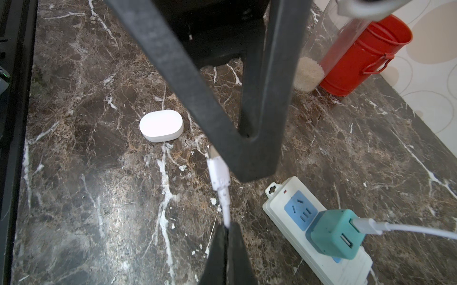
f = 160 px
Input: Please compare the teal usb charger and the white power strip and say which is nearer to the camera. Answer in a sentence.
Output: That would be the teal usb charger.
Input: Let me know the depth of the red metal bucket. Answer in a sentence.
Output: That's 26.4 centimetres.
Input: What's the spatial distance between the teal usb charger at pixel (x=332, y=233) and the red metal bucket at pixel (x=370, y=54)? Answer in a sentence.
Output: It's about 28.0 centimetres.
